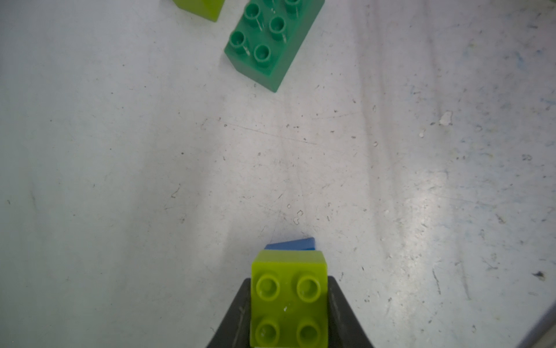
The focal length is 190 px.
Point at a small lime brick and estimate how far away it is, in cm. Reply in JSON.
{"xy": [289, 301], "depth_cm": 7.3}
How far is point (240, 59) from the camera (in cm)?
10.4
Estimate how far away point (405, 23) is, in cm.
11.3
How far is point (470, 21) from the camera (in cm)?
11.0
